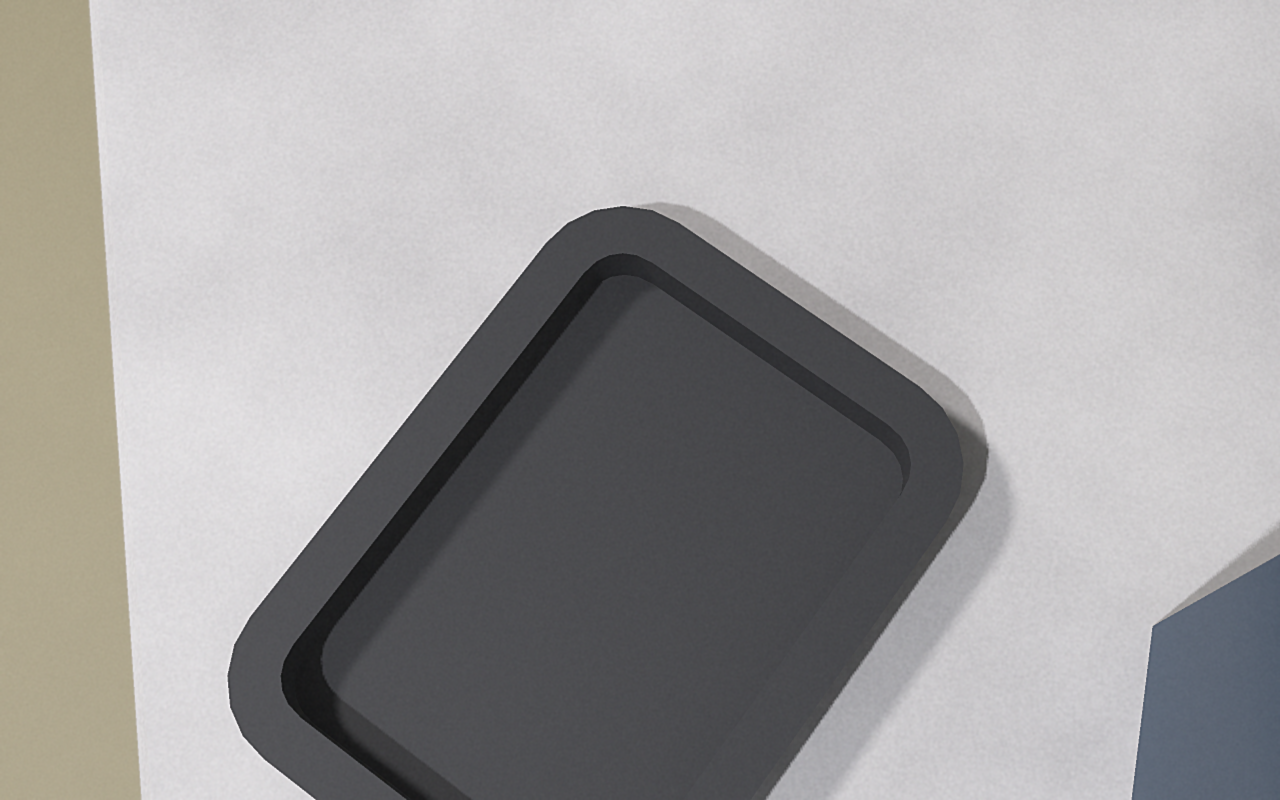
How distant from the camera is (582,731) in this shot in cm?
25.9

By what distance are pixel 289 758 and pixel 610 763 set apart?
4.5 cm

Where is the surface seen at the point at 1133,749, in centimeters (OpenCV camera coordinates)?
(7.1, 5.0, 26.0)

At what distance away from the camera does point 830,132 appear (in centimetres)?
28.6

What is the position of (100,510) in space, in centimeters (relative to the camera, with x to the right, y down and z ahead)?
(-27.1, 5.5, 90.3)

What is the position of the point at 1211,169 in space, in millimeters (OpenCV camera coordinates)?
(90, -36, 283)

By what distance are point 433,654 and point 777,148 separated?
0.314ft

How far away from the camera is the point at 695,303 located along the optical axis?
271 millimetres

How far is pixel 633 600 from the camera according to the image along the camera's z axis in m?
0.264

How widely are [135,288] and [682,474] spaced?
0.091 meters

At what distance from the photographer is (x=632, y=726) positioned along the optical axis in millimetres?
259

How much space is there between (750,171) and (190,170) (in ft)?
0.292

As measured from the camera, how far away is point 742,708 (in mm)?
259

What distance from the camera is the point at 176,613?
26.8cm

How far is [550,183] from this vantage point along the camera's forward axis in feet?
0.934

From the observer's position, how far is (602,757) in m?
0.258

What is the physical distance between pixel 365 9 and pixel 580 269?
6.3 centimetres
